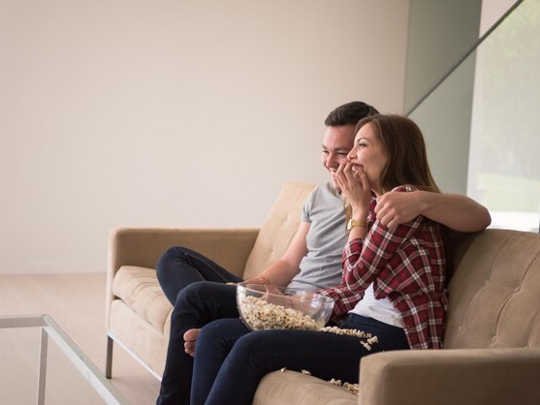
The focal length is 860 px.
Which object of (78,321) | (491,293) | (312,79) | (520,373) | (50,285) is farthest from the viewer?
(312,79)

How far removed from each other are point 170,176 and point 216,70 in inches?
32.6

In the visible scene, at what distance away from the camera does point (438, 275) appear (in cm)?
209

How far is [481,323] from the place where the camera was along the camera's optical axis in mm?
2011

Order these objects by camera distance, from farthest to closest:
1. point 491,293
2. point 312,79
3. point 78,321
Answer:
point 312,79 → point 78,321 → point 491,293

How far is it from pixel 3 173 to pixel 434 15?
2832 mm

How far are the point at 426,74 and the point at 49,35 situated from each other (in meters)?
2.42

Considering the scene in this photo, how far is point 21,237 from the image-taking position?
5543mm

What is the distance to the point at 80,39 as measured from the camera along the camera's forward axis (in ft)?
18.3

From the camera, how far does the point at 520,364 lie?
1602 millimetres

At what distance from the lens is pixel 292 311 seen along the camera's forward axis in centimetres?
210

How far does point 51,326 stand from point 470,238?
1.22 m

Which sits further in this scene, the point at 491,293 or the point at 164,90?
the point at 164,90

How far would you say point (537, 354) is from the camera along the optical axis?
1.63 meters

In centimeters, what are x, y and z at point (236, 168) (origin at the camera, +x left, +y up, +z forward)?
(25, 25, 622)

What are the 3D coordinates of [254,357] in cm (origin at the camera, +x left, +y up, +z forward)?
(3, -35, 191)

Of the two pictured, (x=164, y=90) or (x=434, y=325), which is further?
(x=164, y=90)

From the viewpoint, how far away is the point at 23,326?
2524 mm

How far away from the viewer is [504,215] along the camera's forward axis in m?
3.93

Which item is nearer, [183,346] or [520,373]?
[520,373]

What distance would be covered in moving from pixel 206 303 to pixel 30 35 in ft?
11.8

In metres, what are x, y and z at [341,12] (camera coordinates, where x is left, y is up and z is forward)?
(-0.55, 1.46, 6.54)

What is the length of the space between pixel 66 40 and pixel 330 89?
2054mm
